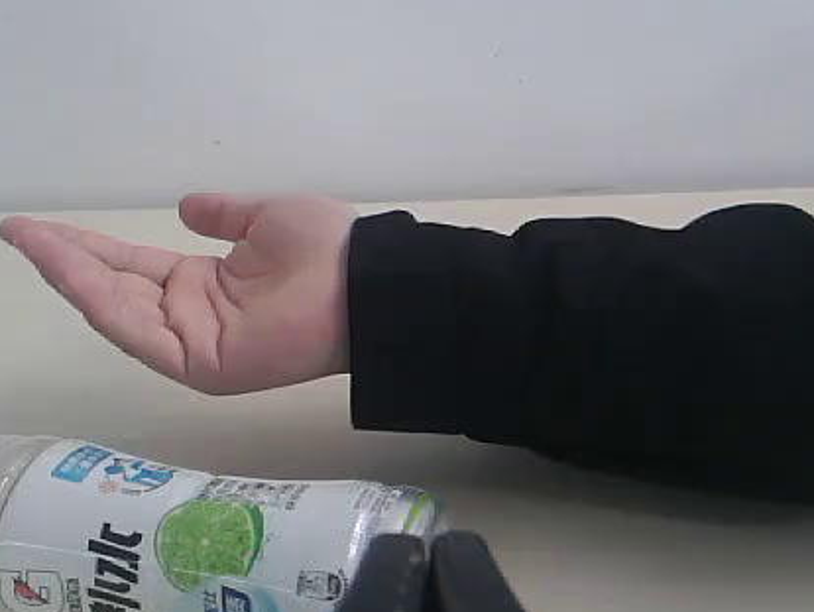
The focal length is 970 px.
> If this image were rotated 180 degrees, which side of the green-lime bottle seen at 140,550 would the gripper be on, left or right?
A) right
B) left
B)
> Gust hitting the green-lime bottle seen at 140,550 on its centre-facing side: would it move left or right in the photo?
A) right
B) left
B)
